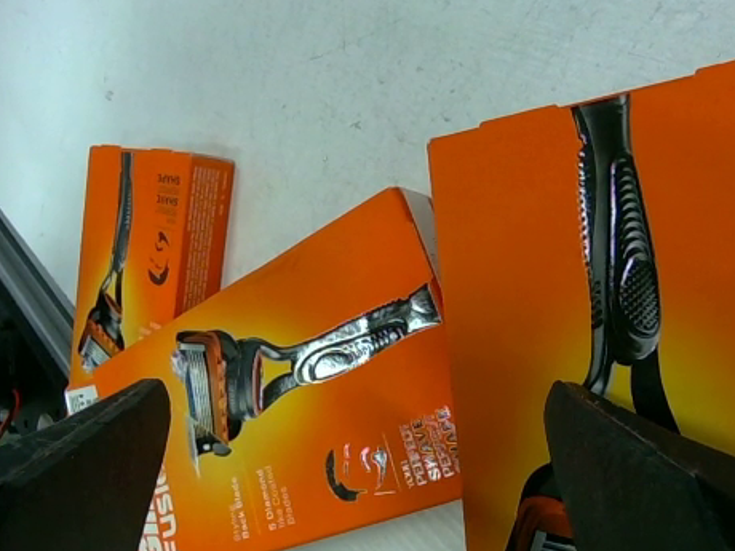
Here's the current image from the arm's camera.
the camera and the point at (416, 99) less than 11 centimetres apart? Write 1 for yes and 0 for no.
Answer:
0
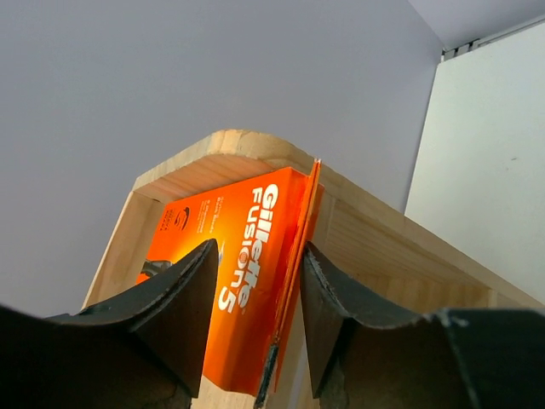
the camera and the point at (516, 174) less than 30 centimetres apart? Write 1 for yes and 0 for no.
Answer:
0
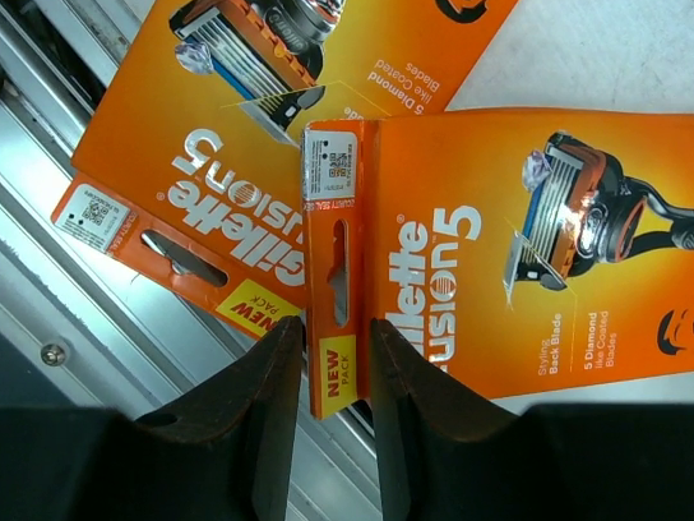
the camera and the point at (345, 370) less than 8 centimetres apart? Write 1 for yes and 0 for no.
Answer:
0
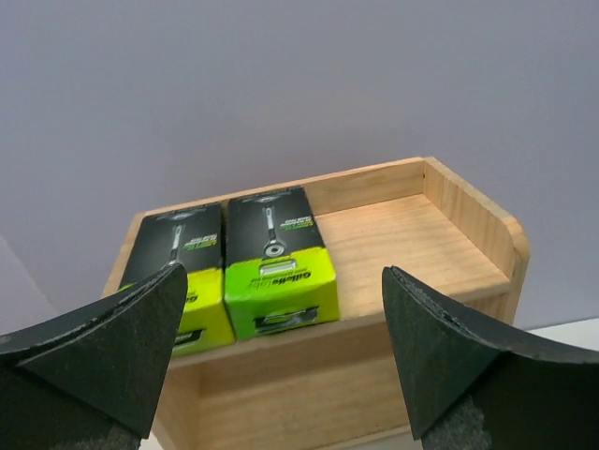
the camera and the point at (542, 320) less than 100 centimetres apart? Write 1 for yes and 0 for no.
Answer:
1
